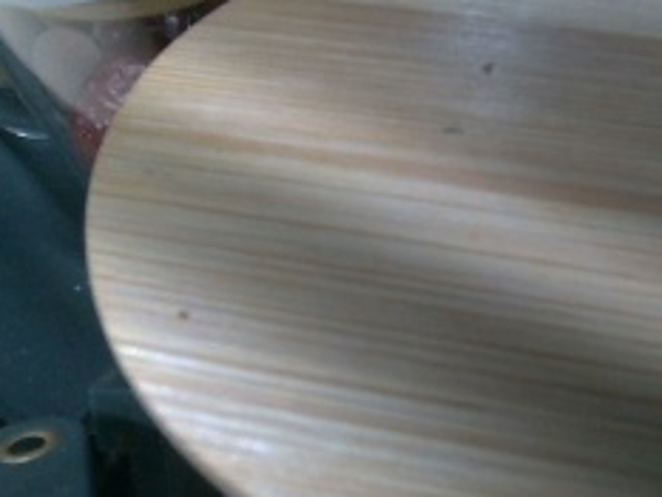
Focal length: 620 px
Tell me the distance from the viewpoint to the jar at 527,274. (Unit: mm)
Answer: Approximately 41 millimeters.
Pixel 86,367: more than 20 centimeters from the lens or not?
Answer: nope
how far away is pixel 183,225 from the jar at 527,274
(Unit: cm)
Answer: About 2.5 centimeters, straight-line.
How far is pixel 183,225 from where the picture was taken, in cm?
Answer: About 4.6 centimeters.
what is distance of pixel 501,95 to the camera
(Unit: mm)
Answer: The camera is 51 millimeters from pixel 501,95.
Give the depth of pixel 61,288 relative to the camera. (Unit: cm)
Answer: Looks like 15.7 centimeters.
